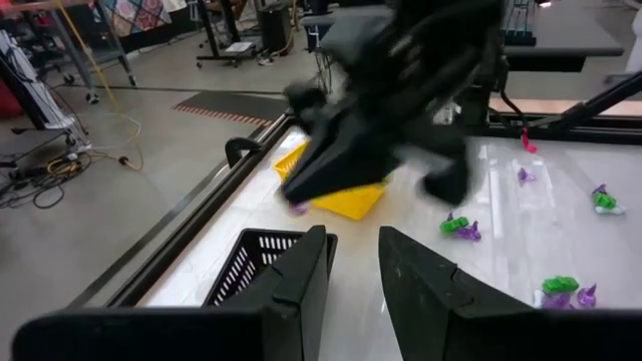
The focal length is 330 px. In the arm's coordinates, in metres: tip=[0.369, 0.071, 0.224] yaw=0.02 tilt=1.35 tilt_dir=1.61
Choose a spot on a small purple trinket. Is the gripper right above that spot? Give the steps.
Small purple trinket: at (587, 300)
Going straight down, the gripper lands: below the picture
Gap right in the picture ≈ 0.226 m
Gap up in the picture ≈ 0.119 m
Picture right, in the arm's axes = (cos(yaw), sin(yaw)) = (cos(0.02), sin(0.02)) = (1.000, 0.020)
Picture up, in the arm's axes = (-sin(yaw), cos(yaw)) = (-0.020, 1.000)
Move = gap right * picture right + gap up * picture up = 0.226 * (1.000, 0.020) + 0.119 * (-0.020, 1.000) = (0.224, 0.124) m
Target = tip + move = (0.369, 0.071) + (0.224, 0.124) = (0.593, 0.195) m
Distance to move = sqrt(0.224^2 + 0.124^2) = 0.256 m
Lined up (within 0.02 m)? 0.256 >= 0.02, so no
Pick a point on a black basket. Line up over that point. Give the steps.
Black basket: at (262, 245)
Going straight down, the gripper lands: below the picture
Gap right in the picture ≈ -0.099 m
Gap up in the picture ≈ 0.195 m
Picture right, in the arm's axes = (cos(yaw), sin(yaw)) = (cos(0.02), sin(0.02)) = (1.000, 0.020)
Picture up, in the arm's axes = (-sin(yaw), cos(yaw)) = (-0.020, 1.000)
Move = gap right * picture right + gap up * picture up = -0.099 * (1.000, 0.020) + 0.195 * (-0.020, 1.000) = (-0.103, 0.193) m
Target = tip + move = (0.369, 0.071) + (-0.103, 0.193) = (0.266, 0.264) m
Distance to move = sqrt((-0.103)^2 + 0.193^2) = 0.219 m
Lined up before the move (within 0.02 m)? 0.219 >= 0.02, so no
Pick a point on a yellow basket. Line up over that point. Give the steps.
Yellow basket: at (351, 202)
Going straight down, the gripper lands: below the picture
Gap right in the picture ≈ 0.009 m
Gap up in the picture ≈ 0.261 m
Picture right, in the arm's axes = (cos(yaw), sin(yaw)) = (cos(0.02), sin(0.02)) = (1.000, 0.020)
Picture up, in the arm's axes = (-sin(yaw), cos(yaw)) = (-0.020, 1.000)
Move = gap right * picture right + gap up * picture up = 0.009 * (1.000, 0.020) + 0.261 * (-0.020, 1.000) = (0.004, 0.261) m
Target = tip + move = (0.369, 0.071) + (0.004, 0.261) = (0.373, 0.332) m
Distance to move = sqrt(0.004^2 + 0.261^2) = 0.261 m
Lined up before the move (within 0.02 m)? 0.261 >= 0.02, so no
